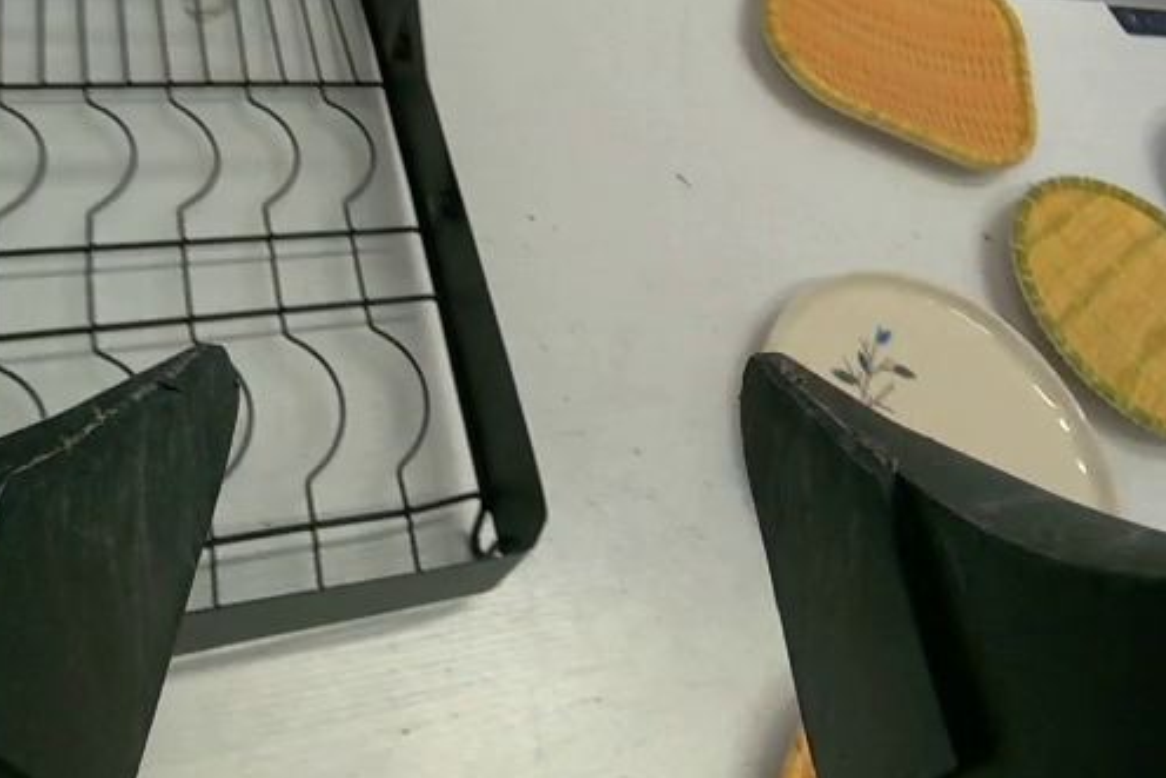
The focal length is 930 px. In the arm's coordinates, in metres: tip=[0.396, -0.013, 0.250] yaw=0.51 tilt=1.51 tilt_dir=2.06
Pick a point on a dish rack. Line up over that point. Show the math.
Dish rack: at (106, 106)
Where the gripper would land: (310, 668)
Error right in the picture ≈ -0.123 m
Error up in the picture ≈ 0.224 m
Picture right, in the arm's axes = (cos(yaw), sin(yaw)) = (cos(0.51), sin(0.51)) = (0.873, 0.488)
Picture up, in the arm's axes = (-sin(yaw), cos(yaw)) = (-0.488, 0.873)
Move = error right × picture right + error up × picture up = -0.123 × (0.873, 0.488) + 0.224 × (-0.488, 0.873) = (-0.217, 0.136) m
New position = tip + move = (0.396, -0.013) + (-0.217, 0.136) = (0.179, 0.123) m
Distance to move = √((-0.217)² + 0.136²) = 0.256 m
Lined up already (within 0.02 m)? 0.256 ≥ 0.02, so no
